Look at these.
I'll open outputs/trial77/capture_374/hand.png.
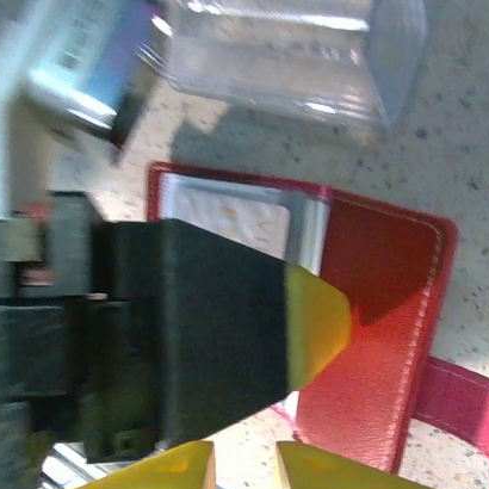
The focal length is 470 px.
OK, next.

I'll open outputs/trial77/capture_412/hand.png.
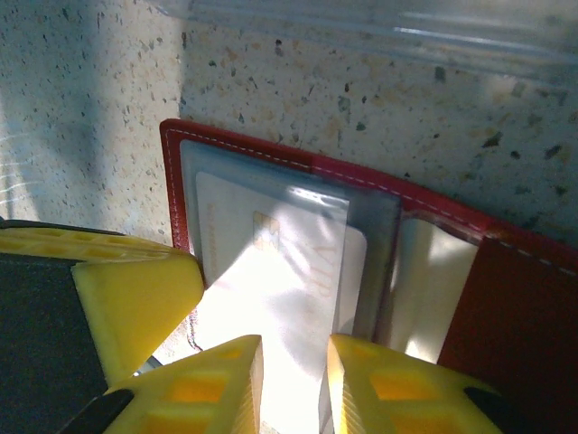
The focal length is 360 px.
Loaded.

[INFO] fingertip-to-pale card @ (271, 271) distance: 0.022 meters
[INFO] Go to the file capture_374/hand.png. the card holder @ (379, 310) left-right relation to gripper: Right
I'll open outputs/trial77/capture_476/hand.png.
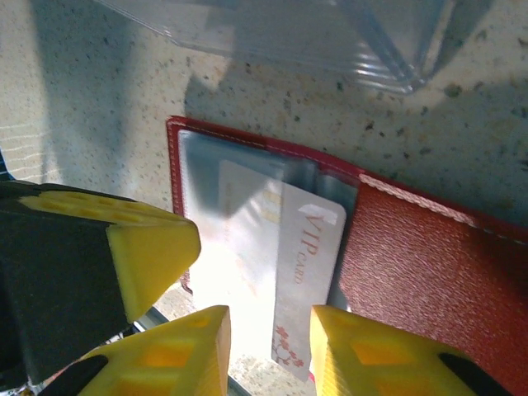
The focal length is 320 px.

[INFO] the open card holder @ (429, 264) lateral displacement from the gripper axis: 0.044 meters right
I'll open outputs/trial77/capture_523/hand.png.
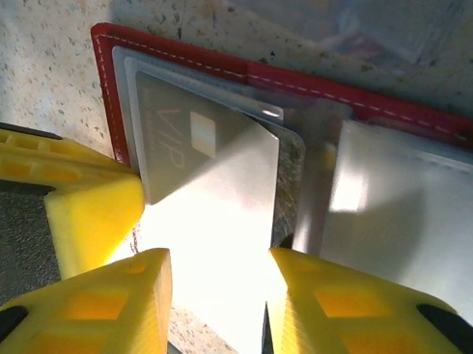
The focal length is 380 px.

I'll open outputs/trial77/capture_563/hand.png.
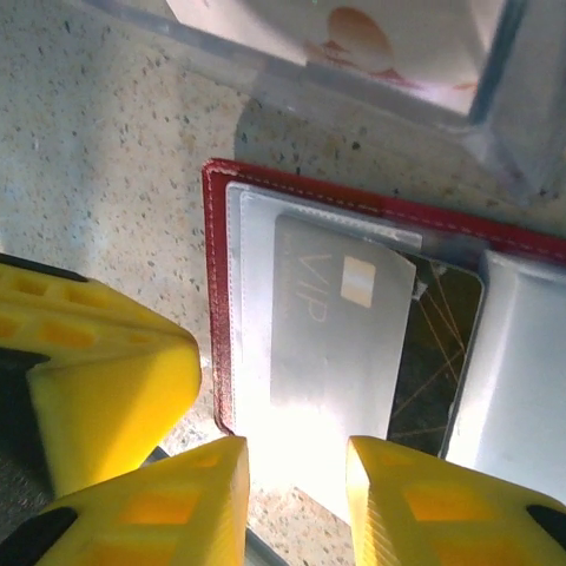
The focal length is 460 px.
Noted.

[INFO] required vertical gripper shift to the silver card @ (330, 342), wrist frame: 0.007 meters up
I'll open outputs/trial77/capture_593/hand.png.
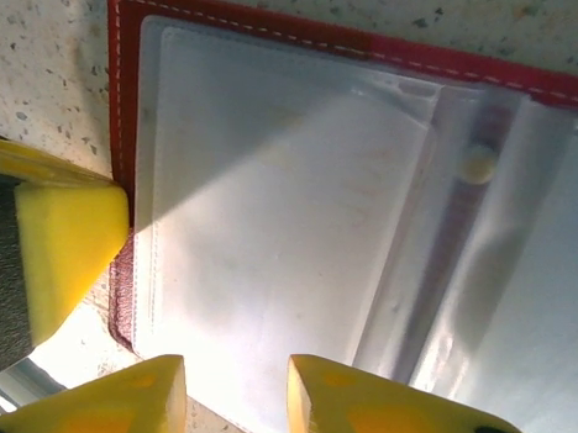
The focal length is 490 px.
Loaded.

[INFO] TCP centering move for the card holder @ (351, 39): 0.019 meters right and 0.060 meters up
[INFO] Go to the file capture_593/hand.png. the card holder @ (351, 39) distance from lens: 0.082 meters
